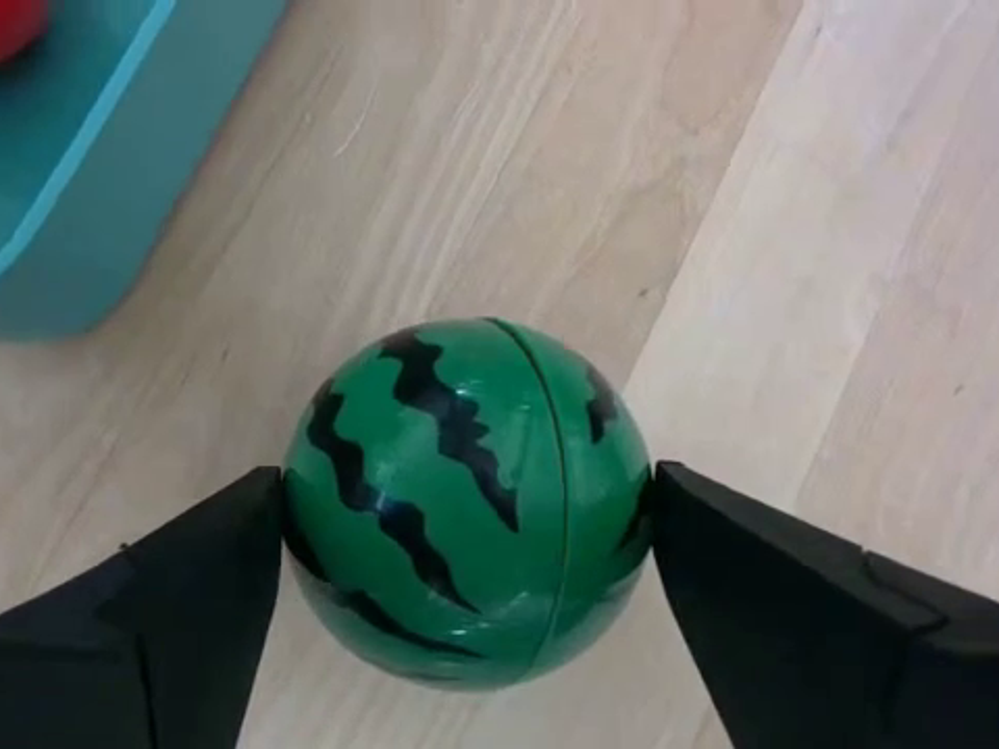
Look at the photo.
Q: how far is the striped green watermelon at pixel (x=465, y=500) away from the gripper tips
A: 0.023 m
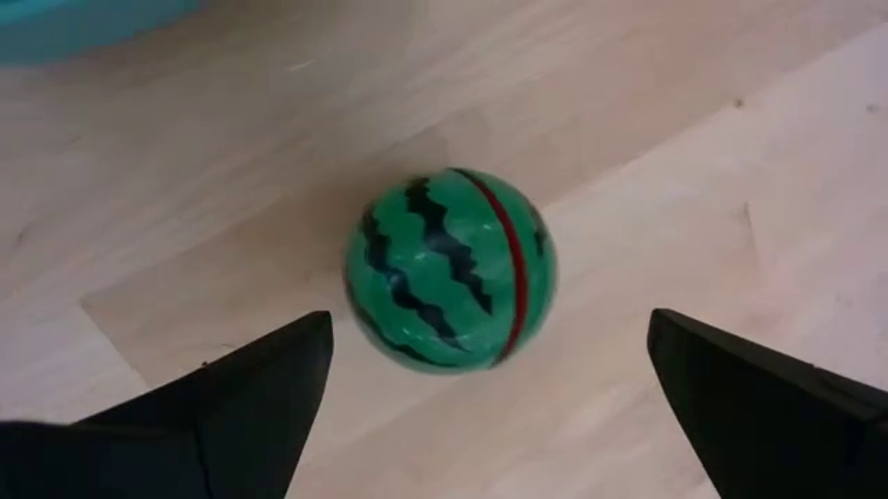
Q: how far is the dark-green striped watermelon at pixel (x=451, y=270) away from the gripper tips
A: 0.017 m
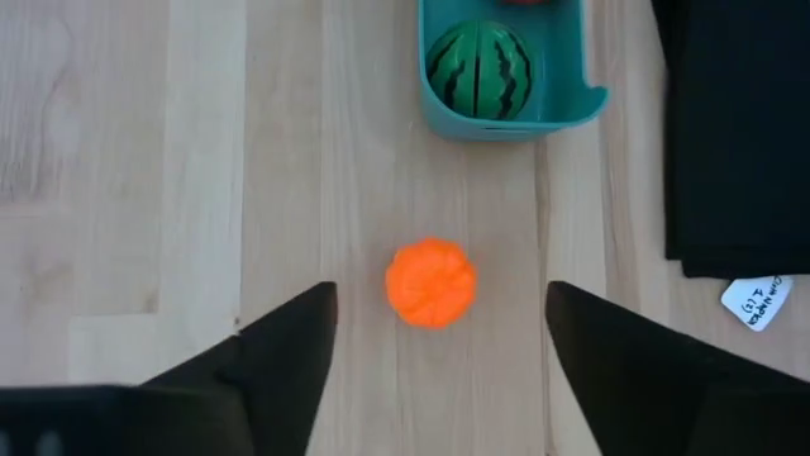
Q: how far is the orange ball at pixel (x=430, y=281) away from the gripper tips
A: 0.112 m
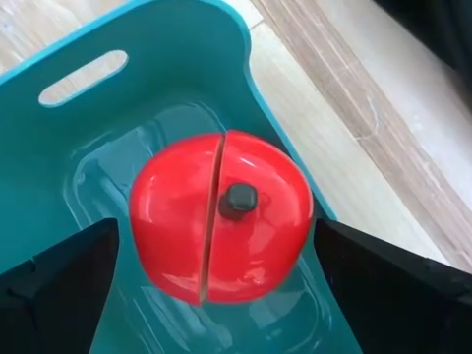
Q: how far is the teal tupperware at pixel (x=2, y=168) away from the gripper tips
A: 0.080 m
